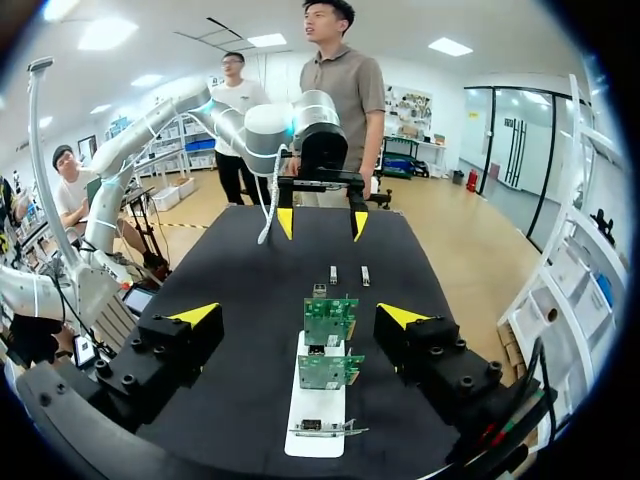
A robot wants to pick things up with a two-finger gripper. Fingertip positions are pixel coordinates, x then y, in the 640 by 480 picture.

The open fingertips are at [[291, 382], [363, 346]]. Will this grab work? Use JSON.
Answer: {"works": false, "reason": "slips"}

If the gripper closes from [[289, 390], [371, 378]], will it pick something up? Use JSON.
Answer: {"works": false, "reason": "misses"}

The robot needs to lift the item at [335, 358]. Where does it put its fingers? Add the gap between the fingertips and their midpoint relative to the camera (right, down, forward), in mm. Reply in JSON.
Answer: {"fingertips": [[289, 365], [367, 360]], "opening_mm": 83, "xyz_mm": [24, 138, 190]}

